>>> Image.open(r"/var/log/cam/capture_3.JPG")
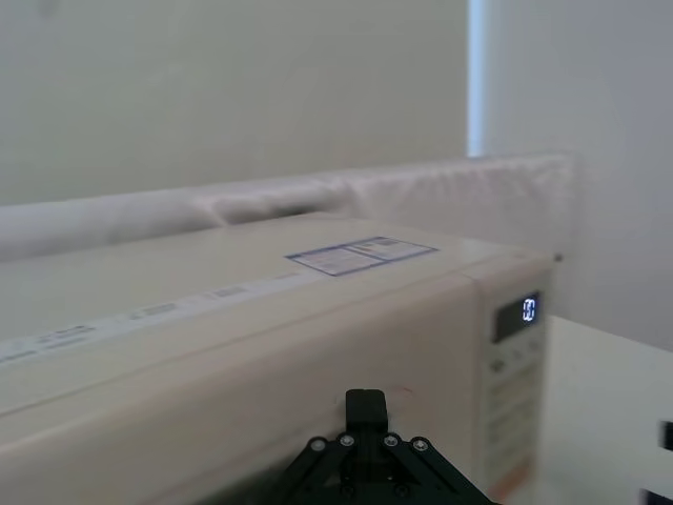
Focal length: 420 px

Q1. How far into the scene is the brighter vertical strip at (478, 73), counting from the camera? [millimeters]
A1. Its depth is about 883 mm.

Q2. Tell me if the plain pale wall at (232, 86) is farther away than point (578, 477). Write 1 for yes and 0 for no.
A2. 1

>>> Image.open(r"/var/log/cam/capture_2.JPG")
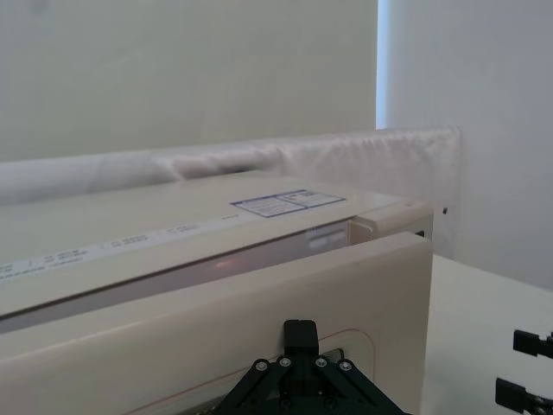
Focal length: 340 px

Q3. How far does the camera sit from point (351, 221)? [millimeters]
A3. Somewhere near 270 mm.

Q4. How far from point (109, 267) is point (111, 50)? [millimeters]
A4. About 441 mm apart.

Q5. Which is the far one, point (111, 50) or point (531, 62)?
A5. It's point (531, 62).

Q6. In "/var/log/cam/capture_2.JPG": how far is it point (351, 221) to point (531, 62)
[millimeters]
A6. It's about 702 mm.

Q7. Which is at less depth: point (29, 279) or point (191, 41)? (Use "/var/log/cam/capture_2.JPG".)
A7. Point (29, 279).

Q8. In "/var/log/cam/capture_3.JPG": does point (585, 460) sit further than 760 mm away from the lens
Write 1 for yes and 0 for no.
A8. 0

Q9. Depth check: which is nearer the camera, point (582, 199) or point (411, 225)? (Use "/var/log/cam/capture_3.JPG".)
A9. The nearer one is point (411, 225).

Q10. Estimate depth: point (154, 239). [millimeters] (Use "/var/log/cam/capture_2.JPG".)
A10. Maybe 229 mm.

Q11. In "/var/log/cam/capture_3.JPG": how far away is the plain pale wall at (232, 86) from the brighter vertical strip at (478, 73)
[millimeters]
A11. It comes to 565 mm.

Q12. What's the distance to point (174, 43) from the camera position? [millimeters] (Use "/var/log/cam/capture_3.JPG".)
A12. Approximately 511 mm.

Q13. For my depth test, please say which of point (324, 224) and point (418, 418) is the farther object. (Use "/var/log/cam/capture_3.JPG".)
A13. The farther one is point (324, 224).

